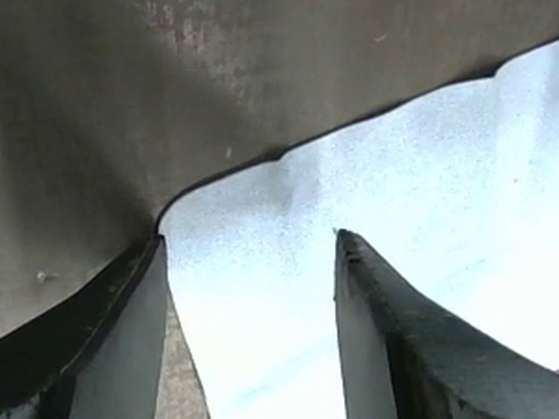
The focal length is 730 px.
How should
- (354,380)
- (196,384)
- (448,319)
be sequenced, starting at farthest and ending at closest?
(196,384)
(354,380)
(448,319)

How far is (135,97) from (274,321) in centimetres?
7.4

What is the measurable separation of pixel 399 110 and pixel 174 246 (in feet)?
0.19

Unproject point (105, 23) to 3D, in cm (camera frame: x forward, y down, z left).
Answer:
(11.9, -3.1, 2.9)

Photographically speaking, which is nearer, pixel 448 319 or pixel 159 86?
pixel 448 319

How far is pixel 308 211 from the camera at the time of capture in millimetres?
166

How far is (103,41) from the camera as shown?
0.12m

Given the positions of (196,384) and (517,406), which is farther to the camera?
(196,384)

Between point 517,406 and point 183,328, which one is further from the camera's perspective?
point 183,328

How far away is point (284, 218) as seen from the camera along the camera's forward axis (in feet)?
0.54

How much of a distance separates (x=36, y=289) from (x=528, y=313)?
0.520 ft

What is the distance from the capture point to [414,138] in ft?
0.56

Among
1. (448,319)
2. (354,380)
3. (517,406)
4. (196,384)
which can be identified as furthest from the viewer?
(196,384)

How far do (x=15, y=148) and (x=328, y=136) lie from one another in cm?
6.5

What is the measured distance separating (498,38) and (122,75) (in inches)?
3.43

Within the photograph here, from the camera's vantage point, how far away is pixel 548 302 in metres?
0.24

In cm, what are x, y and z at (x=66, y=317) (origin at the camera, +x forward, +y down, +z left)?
(9.9, 1.5, 2.9)

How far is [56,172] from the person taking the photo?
130mm

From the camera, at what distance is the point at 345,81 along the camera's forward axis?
150 millimetres

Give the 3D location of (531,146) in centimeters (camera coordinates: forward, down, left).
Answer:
(19.1, -1.7, -6.5)

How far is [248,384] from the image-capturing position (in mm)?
190

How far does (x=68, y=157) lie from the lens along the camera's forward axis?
0.426 ft

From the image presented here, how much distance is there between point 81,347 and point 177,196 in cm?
6.1
